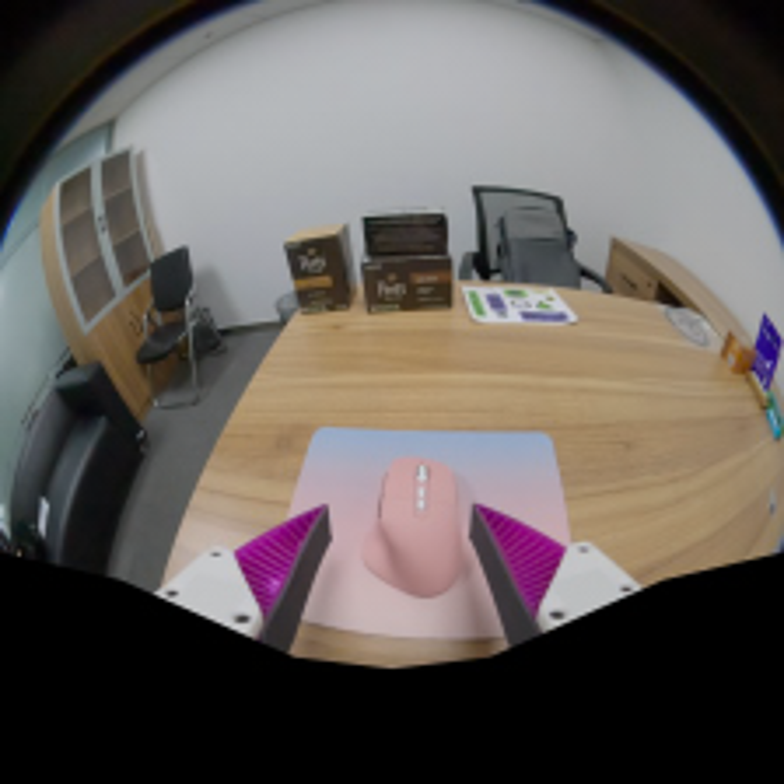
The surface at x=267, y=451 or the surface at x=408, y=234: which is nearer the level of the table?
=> The surface at x=267, y=451
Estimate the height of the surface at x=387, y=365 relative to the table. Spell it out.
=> Zero centimetres
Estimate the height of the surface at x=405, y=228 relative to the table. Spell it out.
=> Fifteen centimetres
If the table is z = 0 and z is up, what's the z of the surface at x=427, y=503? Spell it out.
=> Four centimetres
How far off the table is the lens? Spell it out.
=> Twenty-six centimetres
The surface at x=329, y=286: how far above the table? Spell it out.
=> Six centimetres
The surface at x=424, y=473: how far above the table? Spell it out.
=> Three centimetres
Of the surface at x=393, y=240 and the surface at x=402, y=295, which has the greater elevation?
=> The surface at x=393, y=240
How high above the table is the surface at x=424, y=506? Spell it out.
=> Four centimetres
